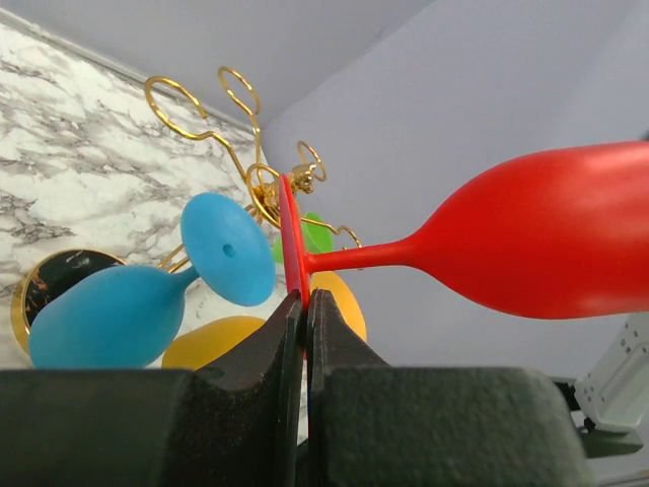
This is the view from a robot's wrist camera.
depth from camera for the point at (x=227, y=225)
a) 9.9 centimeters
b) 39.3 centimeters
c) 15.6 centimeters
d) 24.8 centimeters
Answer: d
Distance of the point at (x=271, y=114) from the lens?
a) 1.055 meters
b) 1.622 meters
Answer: a
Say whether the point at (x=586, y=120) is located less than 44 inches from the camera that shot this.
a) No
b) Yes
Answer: b
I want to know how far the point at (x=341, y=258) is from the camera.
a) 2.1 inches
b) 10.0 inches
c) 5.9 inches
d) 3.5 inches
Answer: c
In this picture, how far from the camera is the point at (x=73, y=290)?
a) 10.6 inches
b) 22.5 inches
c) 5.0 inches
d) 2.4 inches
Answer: a
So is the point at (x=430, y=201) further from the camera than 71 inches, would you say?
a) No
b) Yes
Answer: a
